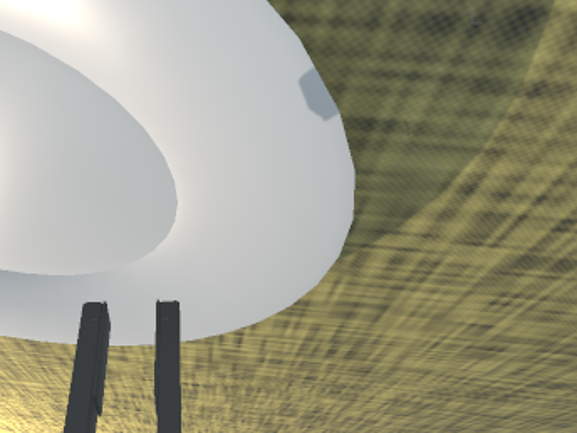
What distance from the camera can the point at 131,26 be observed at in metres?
0.07

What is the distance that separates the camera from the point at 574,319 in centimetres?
19.4

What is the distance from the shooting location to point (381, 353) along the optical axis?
0.23m

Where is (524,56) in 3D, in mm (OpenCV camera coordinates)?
(42, -29, 95)

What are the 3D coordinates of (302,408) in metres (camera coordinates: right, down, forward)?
(0.006, 0.122, 0.326)

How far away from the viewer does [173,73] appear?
0.264 ft

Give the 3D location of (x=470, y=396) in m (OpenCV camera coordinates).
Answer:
(0.091, 0.093, 0.283)

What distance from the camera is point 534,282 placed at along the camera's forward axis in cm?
17.1

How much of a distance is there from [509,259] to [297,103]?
4.02 inches

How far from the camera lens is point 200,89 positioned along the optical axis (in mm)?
84

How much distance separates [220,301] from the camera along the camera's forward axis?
0.520 feet

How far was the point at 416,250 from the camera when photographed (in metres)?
0.15

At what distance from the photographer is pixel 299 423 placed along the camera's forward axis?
14.33 inches
